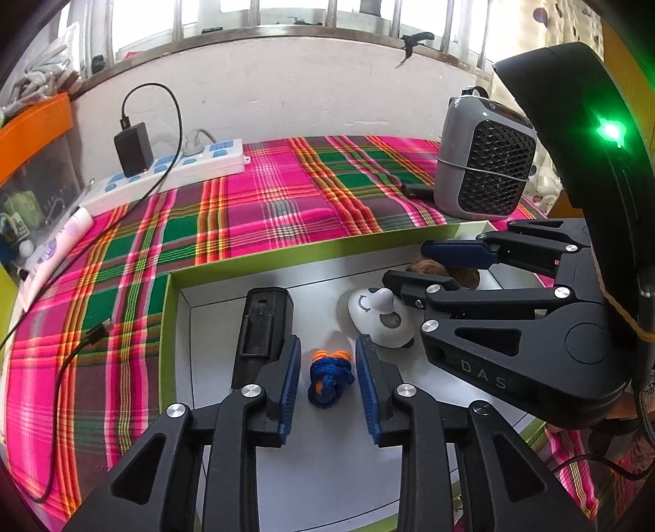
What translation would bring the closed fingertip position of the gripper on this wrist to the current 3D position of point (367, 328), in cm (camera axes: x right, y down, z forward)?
(2.2, -0.8, 0.5)

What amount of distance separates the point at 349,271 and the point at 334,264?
14mm

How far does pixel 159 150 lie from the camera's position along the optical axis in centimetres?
35.0

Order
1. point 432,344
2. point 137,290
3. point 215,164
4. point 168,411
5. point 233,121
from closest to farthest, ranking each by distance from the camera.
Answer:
point 168,411 < point 432,344 < point 137,290 < point 215,164 < point 233,121

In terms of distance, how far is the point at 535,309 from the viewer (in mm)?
71

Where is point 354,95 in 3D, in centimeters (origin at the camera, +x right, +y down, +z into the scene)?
(5.2, -35.8, 39.7)

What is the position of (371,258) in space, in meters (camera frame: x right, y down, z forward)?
(0.029, -0.013, 0.167)

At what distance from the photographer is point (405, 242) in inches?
6.53

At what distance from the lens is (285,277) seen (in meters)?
0.154

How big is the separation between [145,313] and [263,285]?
90mm

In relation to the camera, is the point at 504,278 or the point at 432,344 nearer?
the point at 432,344

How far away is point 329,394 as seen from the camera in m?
0.108

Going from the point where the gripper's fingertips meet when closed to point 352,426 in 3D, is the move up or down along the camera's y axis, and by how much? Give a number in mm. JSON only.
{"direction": "down", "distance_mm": 38}

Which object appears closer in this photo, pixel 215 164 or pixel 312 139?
pixel 215 164

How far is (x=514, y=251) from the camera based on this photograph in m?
0.115

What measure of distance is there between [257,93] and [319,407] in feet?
1.545

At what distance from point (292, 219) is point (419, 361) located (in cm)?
15.4

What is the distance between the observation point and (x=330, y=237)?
20.3cm

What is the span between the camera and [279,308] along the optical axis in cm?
13.0

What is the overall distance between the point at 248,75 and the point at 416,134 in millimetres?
388

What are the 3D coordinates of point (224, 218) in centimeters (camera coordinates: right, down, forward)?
(-9.5, -5.5, 21.3)

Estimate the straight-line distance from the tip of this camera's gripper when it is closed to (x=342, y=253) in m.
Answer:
0.057

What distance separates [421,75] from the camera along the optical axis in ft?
1.264

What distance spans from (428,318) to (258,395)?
0.246 ft

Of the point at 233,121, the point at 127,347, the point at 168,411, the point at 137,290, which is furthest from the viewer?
the point at 233,121

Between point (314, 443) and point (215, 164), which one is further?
point (215, 164)

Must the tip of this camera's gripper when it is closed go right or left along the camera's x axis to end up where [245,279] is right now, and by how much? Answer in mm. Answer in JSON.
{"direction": "left", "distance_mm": 48}
